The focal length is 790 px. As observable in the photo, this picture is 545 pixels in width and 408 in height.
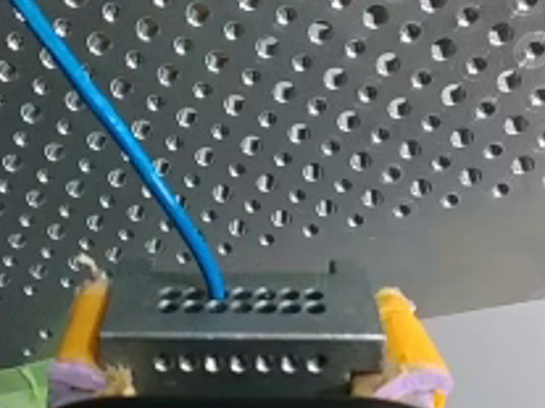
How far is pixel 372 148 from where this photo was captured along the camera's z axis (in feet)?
1.049

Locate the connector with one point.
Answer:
(225, 338)

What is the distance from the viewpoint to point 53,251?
364 millimetres

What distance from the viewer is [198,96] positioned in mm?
308

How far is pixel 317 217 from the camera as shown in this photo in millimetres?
343

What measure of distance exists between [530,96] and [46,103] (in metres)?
0.187

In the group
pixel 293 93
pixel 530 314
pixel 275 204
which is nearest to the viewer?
pixel 293 93

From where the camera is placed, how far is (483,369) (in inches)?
16.70

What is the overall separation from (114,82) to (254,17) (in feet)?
0.202

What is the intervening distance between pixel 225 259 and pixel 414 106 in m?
0.112

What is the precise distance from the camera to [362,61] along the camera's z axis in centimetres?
29.5

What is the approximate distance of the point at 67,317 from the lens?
390mm

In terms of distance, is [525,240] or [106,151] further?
[525,240]

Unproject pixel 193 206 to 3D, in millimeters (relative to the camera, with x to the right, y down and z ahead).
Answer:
(-34, 1, 342)

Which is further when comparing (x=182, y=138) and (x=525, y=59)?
(x=182, y=138)

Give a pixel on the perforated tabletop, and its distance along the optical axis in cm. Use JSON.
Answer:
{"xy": [525, 56], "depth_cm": 29.2}

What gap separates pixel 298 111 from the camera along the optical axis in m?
0.310

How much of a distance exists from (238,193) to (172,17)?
0.084 m

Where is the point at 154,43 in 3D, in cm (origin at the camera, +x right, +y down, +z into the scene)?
(-4.4, -6.0, 29.3)
